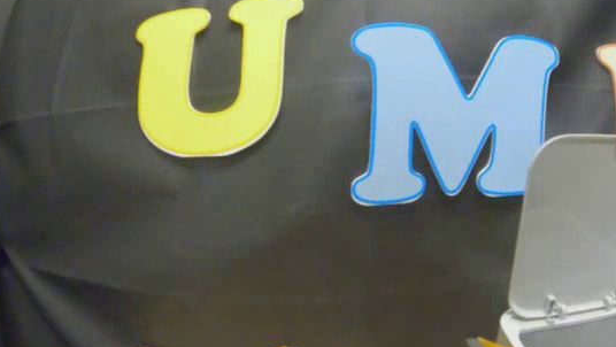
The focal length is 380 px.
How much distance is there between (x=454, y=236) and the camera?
569mm

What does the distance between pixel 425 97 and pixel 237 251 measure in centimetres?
43.2

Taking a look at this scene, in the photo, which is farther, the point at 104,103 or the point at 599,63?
the point at 104,103

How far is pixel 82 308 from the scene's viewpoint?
2.271 feet

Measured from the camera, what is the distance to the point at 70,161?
65.9cm

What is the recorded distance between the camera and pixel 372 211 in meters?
0.59

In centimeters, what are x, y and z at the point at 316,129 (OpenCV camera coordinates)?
(1.3, -8.1, 59.3)

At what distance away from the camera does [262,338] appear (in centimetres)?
63.1

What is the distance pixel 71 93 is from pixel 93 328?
1.937 feet

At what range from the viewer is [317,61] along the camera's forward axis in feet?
1.93

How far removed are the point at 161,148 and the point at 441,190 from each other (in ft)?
1.62

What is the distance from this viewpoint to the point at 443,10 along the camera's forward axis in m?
0.54

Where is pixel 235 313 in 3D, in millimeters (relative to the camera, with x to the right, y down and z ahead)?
(-146, 291, 634)

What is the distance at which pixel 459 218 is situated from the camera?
567mm

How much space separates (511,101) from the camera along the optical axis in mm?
530

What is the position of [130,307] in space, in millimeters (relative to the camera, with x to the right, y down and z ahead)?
(-392, 310, 672)

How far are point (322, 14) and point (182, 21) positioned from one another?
268 millimetres

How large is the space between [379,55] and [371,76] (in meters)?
0.04

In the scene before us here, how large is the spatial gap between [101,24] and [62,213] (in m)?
0.45
